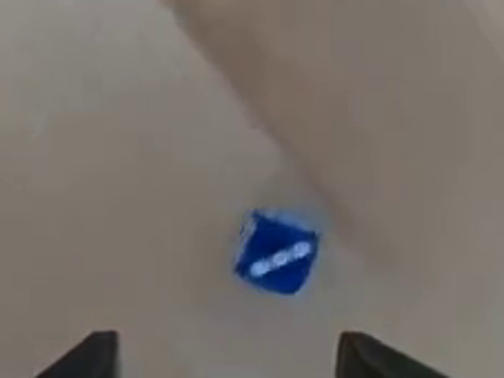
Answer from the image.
Q: Grasp planning: width of the tiny blue die at (x=276, y=254)?
A: approximately 15 millimetres
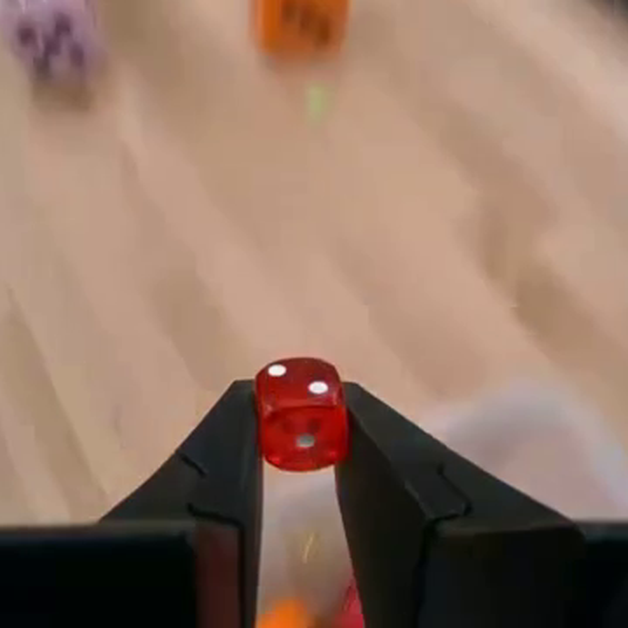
Q: Grasp planning: width of the small red die at (x=300, y=416)?
A: approximately 14 millimetres
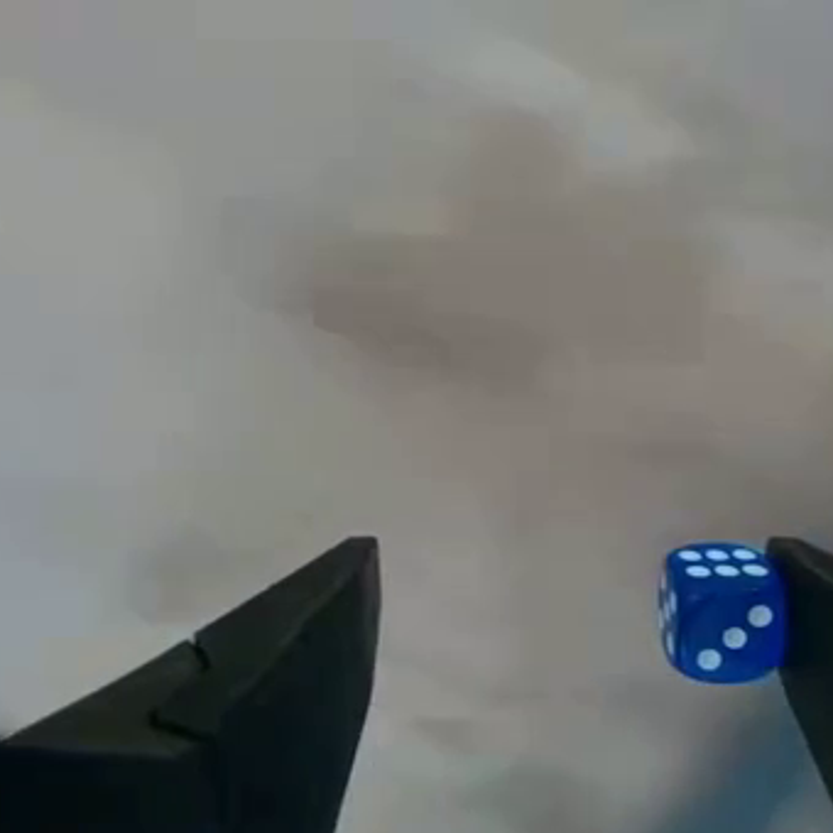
Q: Grasp planning: width of the small blue die at (x=723, y=611)?
A: approximately 16 millimetres
